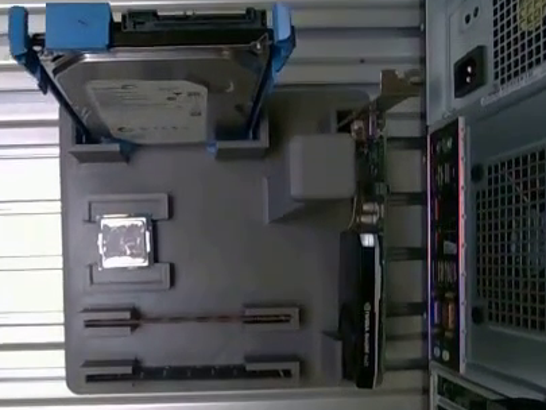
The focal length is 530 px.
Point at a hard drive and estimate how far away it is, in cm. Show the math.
Location: (147, 77)
Endpoints: (32, 73), (276, 76)
Apparent size = sqrt((276 - 32)^2 + (76 - 73)^2) = 244 px
Actual size ≈ 11.1 cm
Depth = focal length * actual size / apparent size = 530 * 11.1 / 244 = 24.1 cm
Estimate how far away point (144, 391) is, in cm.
36.9
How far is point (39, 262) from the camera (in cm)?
37.3
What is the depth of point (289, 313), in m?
0.350
